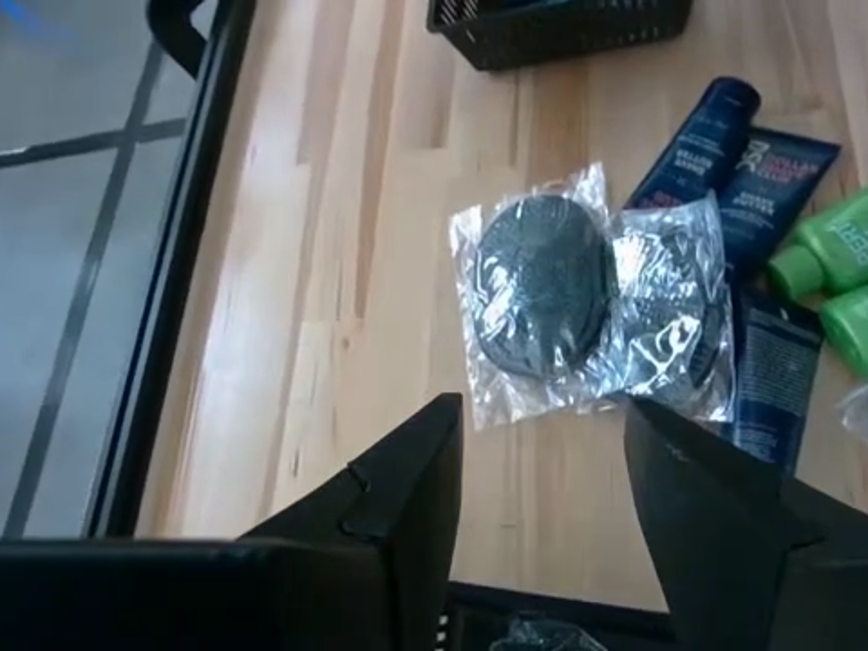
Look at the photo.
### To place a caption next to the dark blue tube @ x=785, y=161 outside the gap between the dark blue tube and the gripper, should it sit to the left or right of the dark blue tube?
right

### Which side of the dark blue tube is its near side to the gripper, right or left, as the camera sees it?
left

